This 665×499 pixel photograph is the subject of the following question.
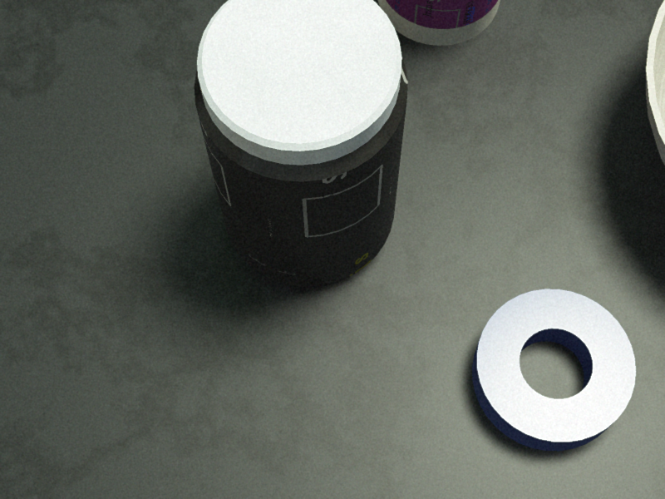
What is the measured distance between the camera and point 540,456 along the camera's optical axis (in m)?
0.483

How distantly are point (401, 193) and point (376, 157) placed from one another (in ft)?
0.394

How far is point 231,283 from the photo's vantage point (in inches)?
20.25

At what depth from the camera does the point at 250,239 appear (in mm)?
476

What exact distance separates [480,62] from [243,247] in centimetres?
16.1

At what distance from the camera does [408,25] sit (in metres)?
0.554

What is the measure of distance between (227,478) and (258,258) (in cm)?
9.7

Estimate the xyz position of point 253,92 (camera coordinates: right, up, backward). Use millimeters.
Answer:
(-28, 56, -395)

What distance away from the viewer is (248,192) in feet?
1.397

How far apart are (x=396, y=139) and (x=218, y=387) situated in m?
0.149

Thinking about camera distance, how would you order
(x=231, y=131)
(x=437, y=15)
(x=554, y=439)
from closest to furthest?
(x=231, y=131)
(x=554, y=439)
(x=437, y=15)

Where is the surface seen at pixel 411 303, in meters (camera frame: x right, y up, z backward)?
(0.036, -0.025, -0.510)

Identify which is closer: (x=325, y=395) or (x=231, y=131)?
(x=231, y=131)

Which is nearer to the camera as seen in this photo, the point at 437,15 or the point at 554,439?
the point at 554,439

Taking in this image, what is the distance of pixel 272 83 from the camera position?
0.397m

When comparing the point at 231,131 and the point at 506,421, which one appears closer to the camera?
the point at 231,131

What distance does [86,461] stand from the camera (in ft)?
1.587

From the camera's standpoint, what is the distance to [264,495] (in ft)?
1.567

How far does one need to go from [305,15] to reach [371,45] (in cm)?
2.7

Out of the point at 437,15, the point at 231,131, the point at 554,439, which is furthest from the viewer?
the point at 437,15

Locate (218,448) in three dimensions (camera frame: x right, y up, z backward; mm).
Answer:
(-50, -87, -485)

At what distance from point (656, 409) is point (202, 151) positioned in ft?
0.801

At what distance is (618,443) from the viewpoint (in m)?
0.485
